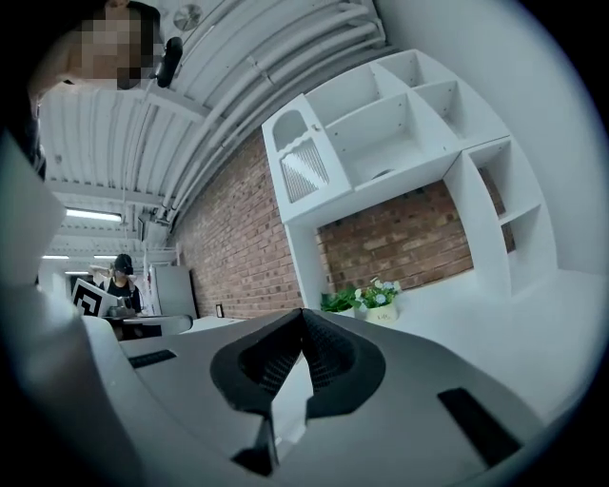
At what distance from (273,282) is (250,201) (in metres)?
0.716

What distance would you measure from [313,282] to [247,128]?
165.2 centimetres

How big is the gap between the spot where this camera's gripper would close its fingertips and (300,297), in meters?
0.850

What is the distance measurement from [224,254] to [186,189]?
1.280 meters

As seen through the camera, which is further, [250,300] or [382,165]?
[250,300]

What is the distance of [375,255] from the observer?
684mm

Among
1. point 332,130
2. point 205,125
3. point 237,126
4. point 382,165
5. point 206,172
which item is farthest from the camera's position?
point 206,172

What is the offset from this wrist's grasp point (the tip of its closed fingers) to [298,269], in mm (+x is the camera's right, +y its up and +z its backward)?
(-14, -57, -447)

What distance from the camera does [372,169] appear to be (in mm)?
634

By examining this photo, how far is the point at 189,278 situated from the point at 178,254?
80.6 centimetres

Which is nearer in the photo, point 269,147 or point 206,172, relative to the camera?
point 269,147

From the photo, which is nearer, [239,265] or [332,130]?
[332,130]

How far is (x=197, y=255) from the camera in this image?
1765 mm

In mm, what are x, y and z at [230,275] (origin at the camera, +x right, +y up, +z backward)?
(-714, -333, -1300)

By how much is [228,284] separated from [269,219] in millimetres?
824

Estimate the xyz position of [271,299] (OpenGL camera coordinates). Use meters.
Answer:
(-0.240, -0.432, -1.019)

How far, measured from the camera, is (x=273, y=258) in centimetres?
102.3

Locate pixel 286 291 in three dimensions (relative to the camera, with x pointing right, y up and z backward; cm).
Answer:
(-11.6, -34.4, -95.1)

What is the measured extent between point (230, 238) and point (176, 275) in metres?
1.294

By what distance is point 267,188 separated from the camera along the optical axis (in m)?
1.082

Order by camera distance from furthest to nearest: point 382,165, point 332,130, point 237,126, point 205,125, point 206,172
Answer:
point 206,172
point 237,126
point 205,125
point 382,165
point 332,130

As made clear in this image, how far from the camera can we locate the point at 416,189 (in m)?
0.585

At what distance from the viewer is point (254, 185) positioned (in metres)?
1.171

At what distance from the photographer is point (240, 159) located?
1327 mm

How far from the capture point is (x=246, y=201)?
1.209 metres

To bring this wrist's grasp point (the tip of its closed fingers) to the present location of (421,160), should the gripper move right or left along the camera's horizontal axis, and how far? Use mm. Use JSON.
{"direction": "right", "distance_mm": 376}

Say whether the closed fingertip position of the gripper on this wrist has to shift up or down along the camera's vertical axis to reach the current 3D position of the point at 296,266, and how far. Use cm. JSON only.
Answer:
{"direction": "down", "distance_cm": 4.7}
